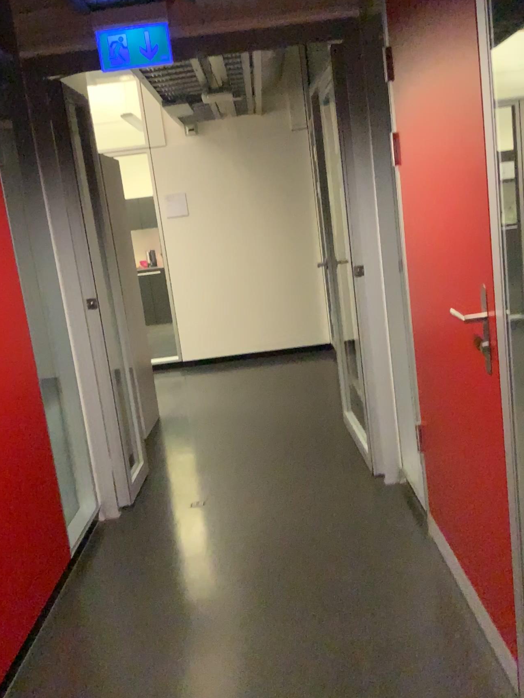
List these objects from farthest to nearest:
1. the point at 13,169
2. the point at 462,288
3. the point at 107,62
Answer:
the point at 107,62
the point at 13,169
the point at 462,288

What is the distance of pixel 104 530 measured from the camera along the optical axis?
312 cm

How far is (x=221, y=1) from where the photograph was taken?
2684 mm

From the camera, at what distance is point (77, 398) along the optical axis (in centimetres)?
311

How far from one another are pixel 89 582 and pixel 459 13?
2.39 m

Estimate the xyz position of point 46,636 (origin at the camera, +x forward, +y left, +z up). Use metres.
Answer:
(2.34, 0.76, -1.01)

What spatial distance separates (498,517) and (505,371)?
45cm

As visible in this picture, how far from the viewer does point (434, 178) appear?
1.93 metres

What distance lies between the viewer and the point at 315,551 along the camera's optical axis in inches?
106

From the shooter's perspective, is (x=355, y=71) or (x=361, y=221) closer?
(x=355, y=71)

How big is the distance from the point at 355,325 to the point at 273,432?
1.21m

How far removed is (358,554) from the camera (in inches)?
104

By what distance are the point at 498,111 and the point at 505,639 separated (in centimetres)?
138

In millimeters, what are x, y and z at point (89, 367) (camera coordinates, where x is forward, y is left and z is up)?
(3174, 837, -92)

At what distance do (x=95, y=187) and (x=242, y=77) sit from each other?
1.35 metres

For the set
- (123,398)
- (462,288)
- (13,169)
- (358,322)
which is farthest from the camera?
(123,398)

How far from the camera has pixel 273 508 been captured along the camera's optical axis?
3.12m

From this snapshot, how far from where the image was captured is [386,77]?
243 centimetres

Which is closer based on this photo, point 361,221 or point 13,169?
point 13,169

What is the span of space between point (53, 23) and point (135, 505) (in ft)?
7.57

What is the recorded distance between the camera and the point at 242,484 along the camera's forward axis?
3.45 meters

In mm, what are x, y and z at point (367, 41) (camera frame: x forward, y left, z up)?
(2592, -429, 1248)
